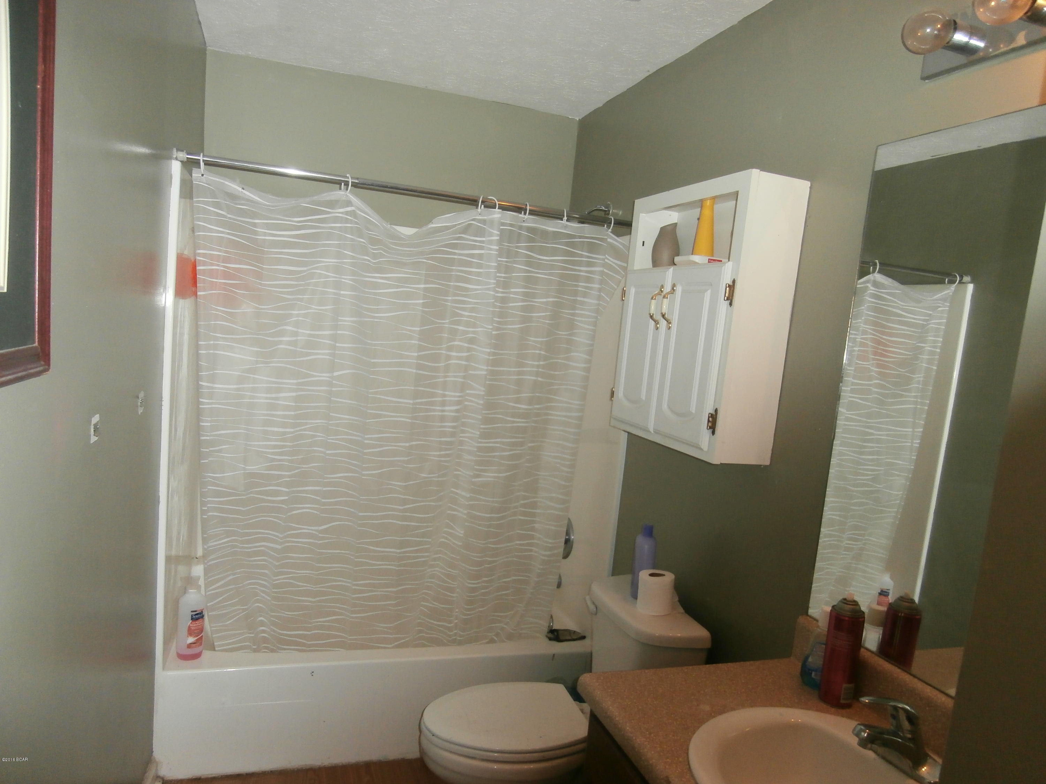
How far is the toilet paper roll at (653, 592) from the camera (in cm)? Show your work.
Edge pixels: (655, 569), (655, 615)
True size ≈ 13.5 cm
Size in the image = 615 - 569 = 46 px
Focal length ≈ 730 px
Depth = focal length * true size / size in the image = 730 * 13.5 / 46 = 214.2 cm
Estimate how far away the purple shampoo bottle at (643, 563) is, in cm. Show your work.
Edge pixels: (644, 524), (636, 598)
True size ≈ 23.0 cm
Size in the image = sqrt((644 - 636)^2 + (598 - 524)^2) = 74 px
Depth = focal length * true size / size in the image = 730 * 23.0 / 74 = 226.9 cm
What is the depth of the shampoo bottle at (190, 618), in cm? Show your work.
Edge pixels: (194, 577), (188, 660)
True size ≈ 27.2 cm
Size in the image = sqrt((194 - 188)^2 + (660 - 577)^2) = 83 px
Depth = focal length * true size / size in the image = 730 * 27.2 / 83 = 239.2 cm
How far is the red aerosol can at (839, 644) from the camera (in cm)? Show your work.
Edge pixels: (851, 593), (835, 707)
True size ≈ 24.0 cm
Size in the image = sqrt((851 - 835)^2 + (707 - 593)^2) = 115 px
Depth = focal length * true size / size in the image = 730 * 24.0 / 115 = 152.3 cm
